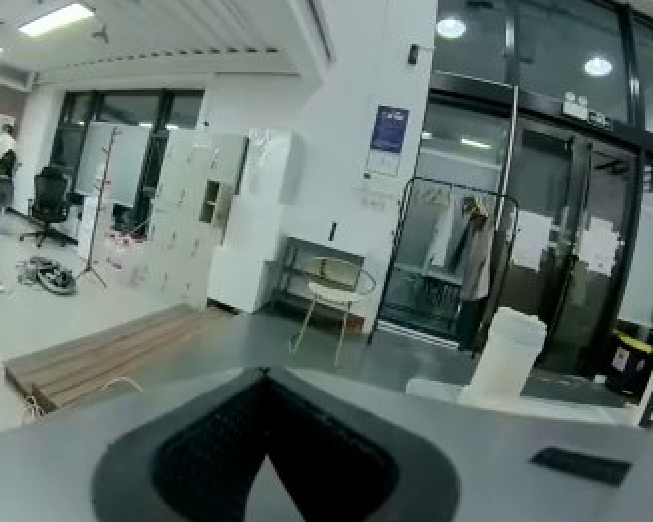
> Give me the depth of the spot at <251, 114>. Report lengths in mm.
Around 2737 millimetres
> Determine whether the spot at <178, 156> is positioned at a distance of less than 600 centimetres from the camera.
Yes
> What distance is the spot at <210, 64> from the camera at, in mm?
Around 2689 millimetres
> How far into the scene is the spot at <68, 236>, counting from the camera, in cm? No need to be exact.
Around 329 centimetres
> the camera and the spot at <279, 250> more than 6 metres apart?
No
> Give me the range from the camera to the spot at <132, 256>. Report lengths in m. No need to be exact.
Around 2.70 metres
